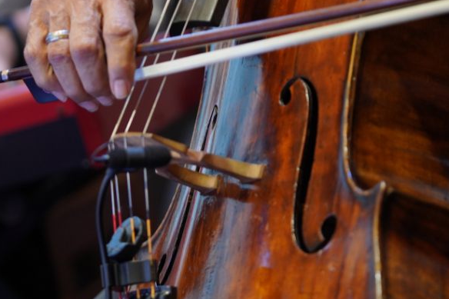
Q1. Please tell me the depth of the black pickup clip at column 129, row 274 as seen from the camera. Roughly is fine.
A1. Roughly 67 centimetres

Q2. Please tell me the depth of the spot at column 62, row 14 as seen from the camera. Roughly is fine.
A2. Roughly 75 centimetres

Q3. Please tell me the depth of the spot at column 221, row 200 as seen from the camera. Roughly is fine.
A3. Roughly 73 centimetres

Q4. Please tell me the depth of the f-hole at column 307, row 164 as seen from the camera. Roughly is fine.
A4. Roughly 69 centimetres

